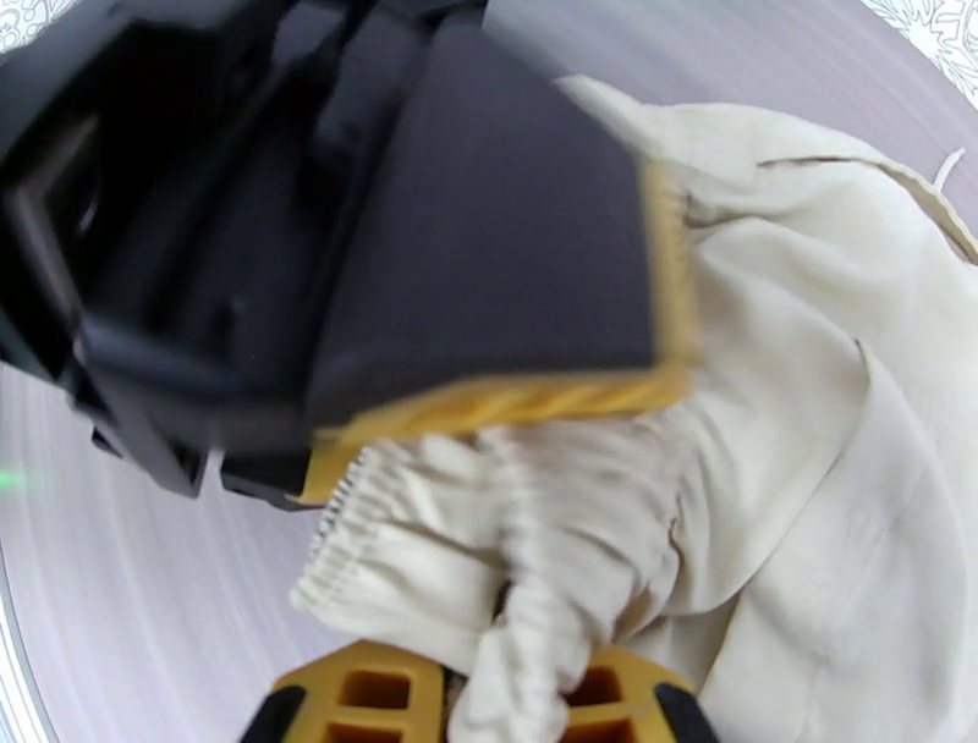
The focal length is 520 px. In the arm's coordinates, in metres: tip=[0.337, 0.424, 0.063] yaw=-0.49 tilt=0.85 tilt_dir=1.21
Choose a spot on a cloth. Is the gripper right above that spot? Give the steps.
Cloth: pixel (769, 535)
Where the gripper would land: (500, 632)
Error right in the image ~ 0.066 m
Error up in the image ~ 0.015 m
Image right, in the arm's axes = (cos(yaw), sin(yaw)) = (cos(-0.49), sin(-0.49)) = (0.882, -0.471)
Image up, in the arm's axes = (-sin(yaw), cos(yaw)) = (0.471, 0.882)
Move = error right * image right + error up * image up = 0.066 * (0.882, -0.471) + 0.015 * (0.471, 0.882) = (0.065, -0.018) m
Target = tip + move = (0.337, 0.424) + (0.065, -0.018) = (0.402, 0.406) m
Distance to move = sqrt(0.065**2 + (-0.018)**2) = 0.067 m
Lined up (within 0.02 m)? 0.067 >= 0.02, so no
